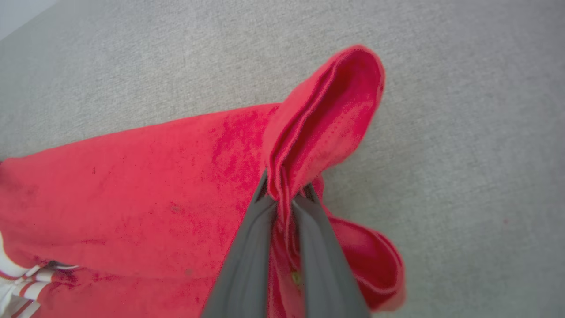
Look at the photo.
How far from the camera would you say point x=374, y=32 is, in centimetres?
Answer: roughly 15.5 cm
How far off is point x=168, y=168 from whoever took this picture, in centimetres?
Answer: roughly 15.8 cm
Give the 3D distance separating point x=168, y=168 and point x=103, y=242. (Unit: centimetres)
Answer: roughly 7.9 cm
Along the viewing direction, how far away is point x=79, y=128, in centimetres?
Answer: roughly 19.2 cm
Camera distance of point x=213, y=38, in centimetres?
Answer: roughly 18.2 cm
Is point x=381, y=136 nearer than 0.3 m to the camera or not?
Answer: yes
